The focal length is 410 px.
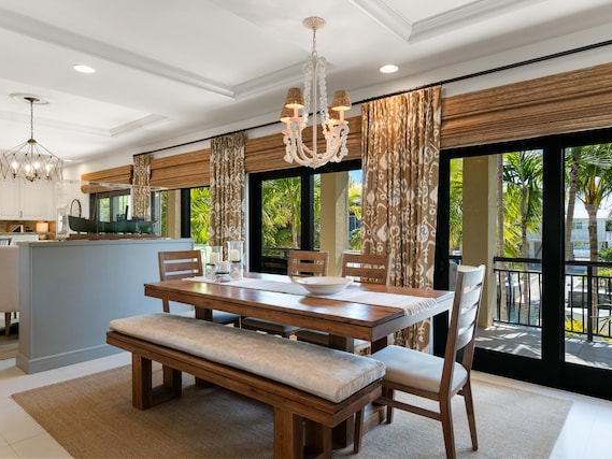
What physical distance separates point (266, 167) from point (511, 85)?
2.77 metres

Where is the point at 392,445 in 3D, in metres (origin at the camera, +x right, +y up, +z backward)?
(0.47, -1.19, -2.25)

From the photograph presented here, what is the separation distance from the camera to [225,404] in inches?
109

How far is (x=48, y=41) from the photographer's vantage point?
3051 mm

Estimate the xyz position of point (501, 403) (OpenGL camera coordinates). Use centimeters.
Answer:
(133, -119, -277)

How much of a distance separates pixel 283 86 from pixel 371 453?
3211 mm

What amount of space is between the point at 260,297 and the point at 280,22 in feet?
5.89

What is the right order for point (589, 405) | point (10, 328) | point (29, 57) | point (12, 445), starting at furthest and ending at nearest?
1. point (10, 328)
2. point (29, 57)
3. point (589, 405)
4. point (12, 445)

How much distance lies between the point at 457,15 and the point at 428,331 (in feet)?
7.98

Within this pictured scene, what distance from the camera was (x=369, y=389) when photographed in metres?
1.89

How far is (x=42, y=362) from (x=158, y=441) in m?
1.79

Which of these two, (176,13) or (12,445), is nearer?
(12,445)

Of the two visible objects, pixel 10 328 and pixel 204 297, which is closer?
pixel 204 297

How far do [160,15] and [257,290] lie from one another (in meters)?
1.99

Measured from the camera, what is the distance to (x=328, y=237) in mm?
4967

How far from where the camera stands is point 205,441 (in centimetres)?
230

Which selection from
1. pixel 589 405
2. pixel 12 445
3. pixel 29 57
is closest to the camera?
pixel 12 445

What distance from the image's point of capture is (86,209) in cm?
405

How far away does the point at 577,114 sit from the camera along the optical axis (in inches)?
110

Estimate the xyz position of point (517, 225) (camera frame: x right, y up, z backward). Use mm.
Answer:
(1769, 36, -3384)

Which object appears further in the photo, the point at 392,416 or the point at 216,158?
the point at 216,158

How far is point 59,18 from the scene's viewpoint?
2906mm

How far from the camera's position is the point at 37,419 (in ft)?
8.41
